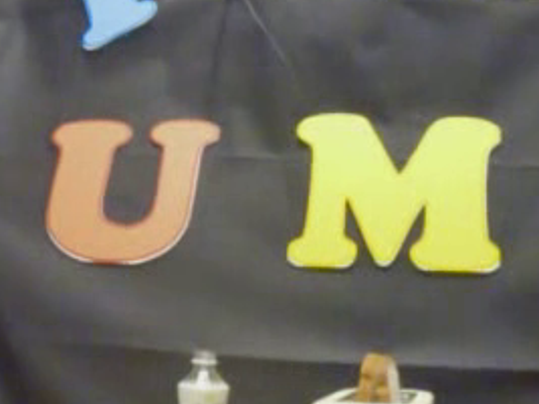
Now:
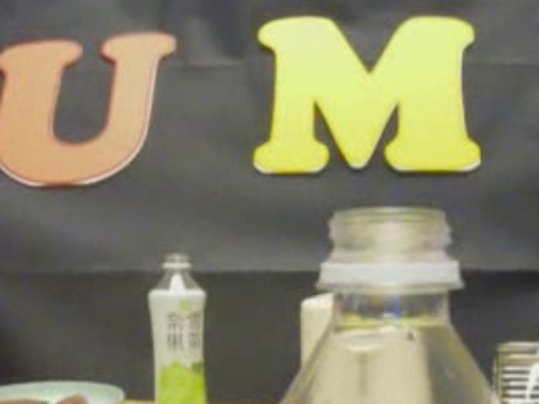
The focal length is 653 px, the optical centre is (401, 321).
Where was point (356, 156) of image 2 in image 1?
[383, 254]
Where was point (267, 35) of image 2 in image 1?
[305, 130]
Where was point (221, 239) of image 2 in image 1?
[253, 326]
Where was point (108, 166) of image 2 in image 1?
[152, 249]
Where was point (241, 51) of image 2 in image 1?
[280, 144]
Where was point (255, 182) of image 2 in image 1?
[287, 274]
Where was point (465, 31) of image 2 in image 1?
[492, 132]
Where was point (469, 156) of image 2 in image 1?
[489, 258]
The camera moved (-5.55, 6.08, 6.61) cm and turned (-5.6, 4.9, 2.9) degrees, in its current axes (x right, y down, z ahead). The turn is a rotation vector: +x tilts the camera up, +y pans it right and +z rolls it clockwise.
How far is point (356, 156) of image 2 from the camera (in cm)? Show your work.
In image 1: (383, 254)
Lens distortion: too large to triangulate
Depth ≈ 91.8 cm
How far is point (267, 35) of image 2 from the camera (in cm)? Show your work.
In image 1: (305, 130)
Lens distortion: too large to triangulate
Depth ≈ 91.1 cm
